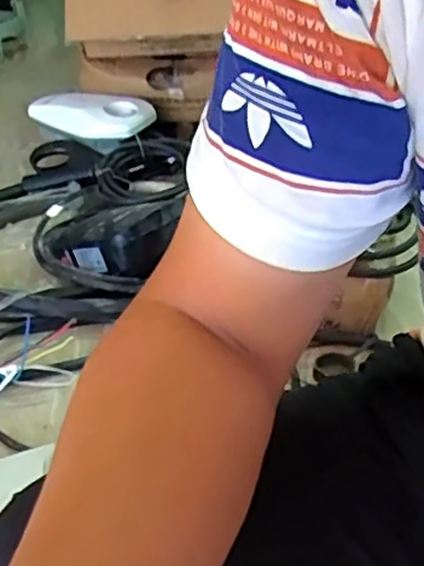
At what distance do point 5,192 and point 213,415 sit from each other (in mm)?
1626

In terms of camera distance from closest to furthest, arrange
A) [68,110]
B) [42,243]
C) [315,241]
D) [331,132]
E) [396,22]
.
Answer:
1. [396,22]
2. [331,132]
3. [315,241]
4. [42,243]
5. [68,110]

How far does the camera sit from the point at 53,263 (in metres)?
1.467

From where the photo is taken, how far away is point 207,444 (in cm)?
29.4

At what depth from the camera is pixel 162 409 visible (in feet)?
0.931

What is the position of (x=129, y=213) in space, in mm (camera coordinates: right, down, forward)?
(-171, -144, 1416)

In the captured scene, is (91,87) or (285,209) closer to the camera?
(285,209)

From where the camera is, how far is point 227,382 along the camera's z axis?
0.308m

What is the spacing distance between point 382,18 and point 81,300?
3.811 ft

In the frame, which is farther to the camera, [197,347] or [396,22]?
[197,347]

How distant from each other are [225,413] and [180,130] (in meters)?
1.921

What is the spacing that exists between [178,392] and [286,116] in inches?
4.78

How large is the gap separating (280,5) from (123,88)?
1.866 meters

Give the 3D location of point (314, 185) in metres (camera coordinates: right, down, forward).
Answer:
(0.040, -0.038, 0.270)

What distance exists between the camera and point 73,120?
1.917m

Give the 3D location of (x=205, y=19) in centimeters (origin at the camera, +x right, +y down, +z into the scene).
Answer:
(-1.8, -70.1, 184.3)

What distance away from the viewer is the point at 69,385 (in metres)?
1.221

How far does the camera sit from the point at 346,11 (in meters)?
0.232

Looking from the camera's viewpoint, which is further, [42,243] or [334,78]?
[42,243]

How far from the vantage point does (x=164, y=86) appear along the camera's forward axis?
198.7 centimetres

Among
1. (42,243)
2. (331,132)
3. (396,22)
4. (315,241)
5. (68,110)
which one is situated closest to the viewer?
(396,22)

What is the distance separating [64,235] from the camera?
1.500 m

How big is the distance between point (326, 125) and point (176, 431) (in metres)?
0.136
